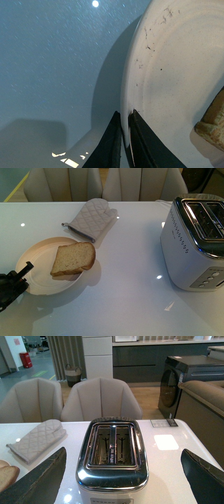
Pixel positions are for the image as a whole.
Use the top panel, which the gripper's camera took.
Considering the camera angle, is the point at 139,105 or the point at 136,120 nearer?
the point at 136,120

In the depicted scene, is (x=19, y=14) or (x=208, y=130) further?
(x=208, y=130)

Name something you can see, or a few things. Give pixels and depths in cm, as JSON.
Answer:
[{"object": "slice", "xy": [211, 122], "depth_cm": 11.5}]

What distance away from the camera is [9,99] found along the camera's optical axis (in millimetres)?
91

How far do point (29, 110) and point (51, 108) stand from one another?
0.046 ft

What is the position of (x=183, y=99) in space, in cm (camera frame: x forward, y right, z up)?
(11.8, 6.1, -1.1)

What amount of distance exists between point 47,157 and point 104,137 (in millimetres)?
56

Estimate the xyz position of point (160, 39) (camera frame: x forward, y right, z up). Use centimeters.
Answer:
(10.7, 3.7, 3.6)

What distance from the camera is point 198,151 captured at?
5.14 inches

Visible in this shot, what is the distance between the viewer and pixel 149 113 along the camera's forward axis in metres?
0.108

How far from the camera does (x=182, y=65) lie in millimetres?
116

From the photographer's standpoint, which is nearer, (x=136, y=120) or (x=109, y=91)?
(x=136, y=120)

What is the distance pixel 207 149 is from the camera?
0.133 meters

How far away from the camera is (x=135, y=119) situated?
85 millimetres

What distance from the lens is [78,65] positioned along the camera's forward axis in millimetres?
100

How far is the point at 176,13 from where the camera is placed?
4.24 inches

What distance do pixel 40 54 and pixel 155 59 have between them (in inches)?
3.24

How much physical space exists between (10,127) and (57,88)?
4.0cm
